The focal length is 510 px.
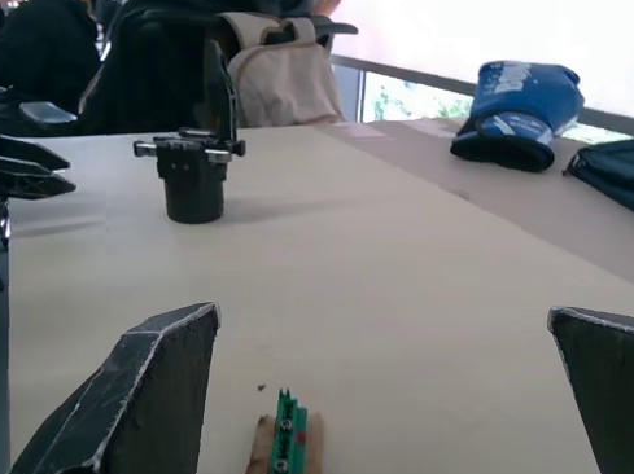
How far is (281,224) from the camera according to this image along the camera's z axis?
17.18 inches

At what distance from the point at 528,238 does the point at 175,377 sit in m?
0.397

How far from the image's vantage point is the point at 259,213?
0.459 meters

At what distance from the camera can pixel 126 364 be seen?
2.76 inches

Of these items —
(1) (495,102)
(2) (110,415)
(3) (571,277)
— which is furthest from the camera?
(1) (495,102)

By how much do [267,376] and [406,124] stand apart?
667 millimetres

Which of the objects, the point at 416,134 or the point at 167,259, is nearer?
the point at 167,259

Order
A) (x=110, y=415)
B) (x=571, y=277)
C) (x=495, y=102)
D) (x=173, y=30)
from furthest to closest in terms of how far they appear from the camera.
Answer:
1. (x=173, y=30)
2. (x=495, y=102)
3. (x=571, y=277)
4. (x=110, y=415)

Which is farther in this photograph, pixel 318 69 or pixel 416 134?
pixel 318 69

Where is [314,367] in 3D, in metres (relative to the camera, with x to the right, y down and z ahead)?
(-0.001, 0.068, 0.262)

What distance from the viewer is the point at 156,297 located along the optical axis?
0.328 metres

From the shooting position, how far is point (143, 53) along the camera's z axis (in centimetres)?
91.9

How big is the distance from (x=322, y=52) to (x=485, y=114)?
408mm

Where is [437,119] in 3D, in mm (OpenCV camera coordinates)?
(218, -210, 906)

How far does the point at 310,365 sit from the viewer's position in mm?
264

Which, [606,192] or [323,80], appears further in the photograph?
[323,80]

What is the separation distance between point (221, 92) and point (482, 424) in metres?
0.314

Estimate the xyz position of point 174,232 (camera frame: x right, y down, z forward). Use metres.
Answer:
(-0.114, -0.003, 0.419)

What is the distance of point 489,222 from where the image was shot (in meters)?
0.452

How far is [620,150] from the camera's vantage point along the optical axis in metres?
0.642

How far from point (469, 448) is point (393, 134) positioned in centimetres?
62.8

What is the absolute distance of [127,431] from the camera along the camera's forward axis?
0.063m

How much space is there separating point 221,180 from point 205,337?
13.90 inches
